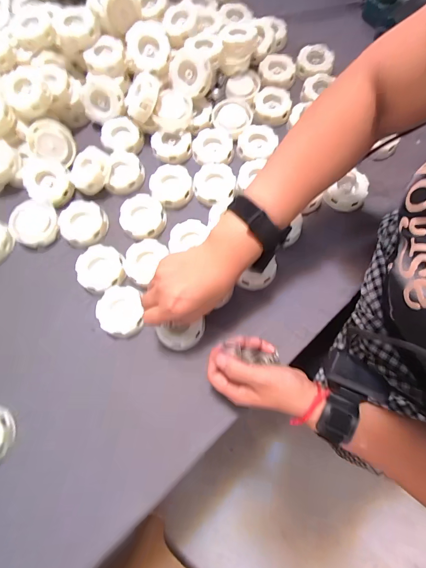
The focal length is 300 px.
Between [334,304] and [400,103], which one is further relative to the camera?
[334,304]

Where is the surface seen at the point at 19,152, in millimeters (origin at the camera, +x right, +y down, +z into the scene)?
(-292, -197, 481)

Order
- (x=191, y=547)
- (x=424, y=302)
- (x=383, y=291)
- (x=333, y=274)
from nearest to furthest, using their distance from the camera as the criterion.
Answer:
(x=424, y=302) → (x=383, y=291) → (x=333, y=274) → (x=191, y=547)

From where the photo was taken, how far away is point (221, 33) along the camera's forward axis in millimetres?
496

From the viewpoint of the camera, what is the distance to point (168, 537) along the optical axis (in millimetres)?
815

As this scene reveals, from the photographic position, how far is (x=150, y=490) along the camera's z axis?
449 mm

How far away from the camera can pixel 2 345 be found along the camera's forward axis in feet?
1.348

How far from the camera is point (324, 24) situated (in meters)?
0.578

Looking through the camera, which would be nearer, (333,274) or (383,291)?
(383,291)

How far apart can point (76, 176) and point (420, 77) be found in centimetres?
42.7

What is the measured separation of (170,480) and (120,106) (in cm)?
59.0

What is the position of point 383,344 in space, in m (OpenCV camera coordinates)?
(0.205, 0.073, 0.341)

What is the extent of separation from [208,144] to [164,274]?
0.862 feet

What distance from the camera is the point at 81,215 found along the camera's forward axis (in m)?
0.443

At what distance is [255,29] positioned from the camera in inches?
19.31

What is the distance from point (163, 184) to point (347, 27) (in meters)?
0.499

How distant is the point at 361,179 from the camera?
425 mm

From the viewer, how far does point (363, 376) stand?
1.001 ft

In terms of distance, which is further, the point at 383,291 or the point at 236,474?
the point at 236,474

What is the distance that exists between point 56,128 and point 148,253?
0.233 metres

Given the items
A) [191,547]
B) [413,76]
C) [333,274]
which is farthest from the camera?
[191,547]

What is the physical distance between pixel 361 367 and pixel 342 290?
126mm

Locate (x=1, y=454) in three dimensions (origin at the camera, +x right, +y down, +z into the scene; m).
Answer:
(-0.245, 0.200, 0.358)
